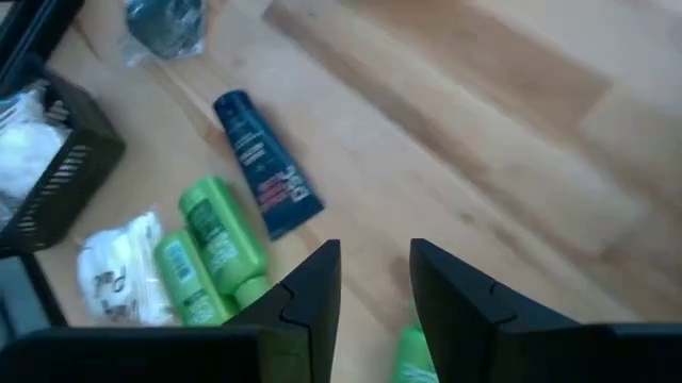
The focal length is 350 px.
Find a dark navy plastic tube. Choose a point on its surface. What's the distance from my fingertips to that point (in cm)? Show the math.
Where the fingertips would meet: pixel (381, 250), depth ≈ 10.9 cm
Dark navy plastic tube: pixel (266, 161), depth ≈ 23.1 cm
Ahead = object depth - fingertip depth = 23.1 - 10.9 = 12.2 cm
Right of the fingertips ≈ -6.5 cm
Down from the fingertips ≈ -3.9 cm
Straight-line distance = √(ahead² + right² + down²) = √(12.2² + (-6.5)² + (-3.9)²) = 14.4 cm
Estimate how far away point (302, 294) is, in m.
0.069
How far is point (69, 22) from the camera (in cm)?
36.7
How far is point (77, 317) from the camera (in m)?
0.302
